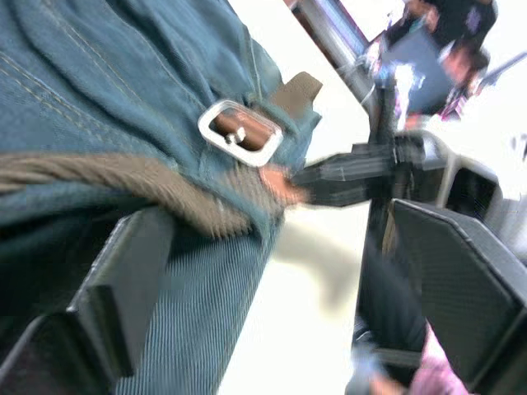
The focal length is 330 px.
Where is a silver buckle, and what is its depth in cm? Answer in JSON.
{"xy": [229, 144], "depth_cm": 17.2}
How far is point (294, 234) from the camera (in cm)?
21.6
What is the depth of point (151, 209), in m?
0.082
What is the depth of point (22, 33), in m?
0.126
